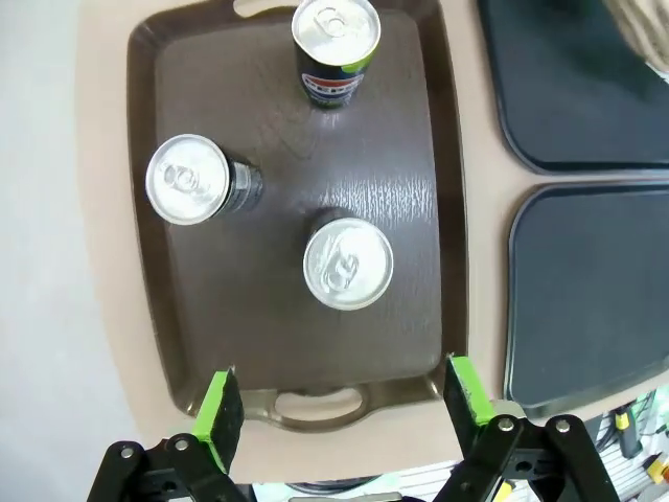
The depth of the spot at pixel (134, 343) is 13.7 inches.
Straight-line distance, the brown tray seen at (402, 177) to the spot at pixel (253, 233): 5.5 inches.
The direct distance between the spot at pixel (465, 144) and the spot at pixel (462, 342) works out to 7.2 inches.
The spot at pixel (235, 97) and the spot at pixel (134, 343) sit about 10.3 inches from each other.
